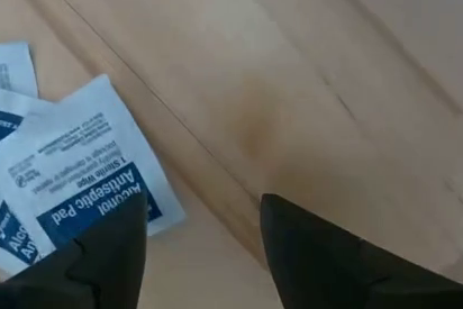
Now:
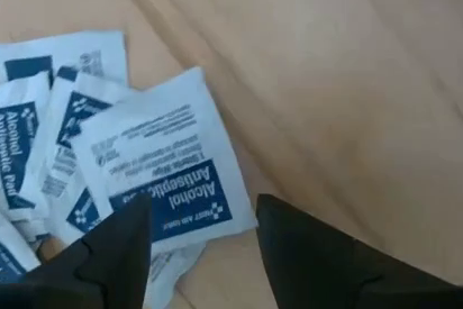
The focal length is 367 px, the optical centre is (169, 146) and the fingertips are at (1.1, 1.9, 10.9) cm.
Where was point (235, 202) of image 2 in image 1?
[163, 199]
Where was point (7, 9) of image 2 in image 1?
out of view
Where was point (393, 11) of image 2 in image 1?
[280, 13]
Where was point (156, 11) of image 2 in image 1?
[60, 21]
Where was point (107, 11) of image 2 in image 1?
[10, 23]
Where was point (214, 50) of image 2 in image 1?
[118, 56]
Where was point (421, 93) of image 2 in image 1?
[311, 88]
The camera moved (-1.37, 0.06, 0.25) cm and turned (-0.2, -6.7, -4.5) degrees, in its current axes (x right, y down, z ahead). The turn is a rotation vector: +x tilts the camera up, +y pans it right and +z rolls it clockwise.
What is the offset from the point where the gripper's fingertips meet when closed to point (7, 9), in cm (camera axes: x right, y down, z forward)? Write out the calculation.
Match in image 1: out of view, so can't triangulate
Estimated depth ≈ 13.2 cm
Right of the camera = (x − centre x) × depth ÷ focal length = (7 − 169) × 13.2 ÷ 367 = -5.8 cm
Down from the camera = (y − centre y) × depth ÷ focal length = (9 − 146) × 13.2 ÷ 367 = -4.9 cm
Offset = (right, down, depth) − fingertips = (-5.8, -4.9, 13.2) − (1.1, 1.9, 10.9) = (-6.9, -6.8, 2.3) cm
Between the fingers? no
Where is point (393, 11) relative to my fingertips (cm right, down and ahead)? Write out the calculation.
Match in image 1: (280, 13)
Lens distortion: small
Without the rotation = (280, 13) rotated by (0.2, 6.7, 4.5) degrees = (340, 17)
Parallax in x = 340 − 393 = -53 px
Pixels from centre = 340 − 169 = 171 px
Depth = (focal length × move right − pixels from centre × move ahead) ÷ parallax = (367 × (-1.37) − 171 × 0.25) ÷ (-53) = (-502.79 − 42.75) ÷ (-53) = -545.54 ÷ (-53) = 10.3 cm
Right of the camera = (x − centre x) × depth ÷ focal length = (393 − 169) × 10.3 ÷ 367 = 6.3 cm
Down from the camera = (y − centre y) × depth ÷ focal length = (11 − 146) × 10.3 ÷ 367 = -3.8 cm
Offset = (right, down, depth) − fingertips = (6.3, -3.8, 10.3) − (1.1, 1.9, 10.9) = (5.2, -5.7, -0.6) cm
Between the fingers? no
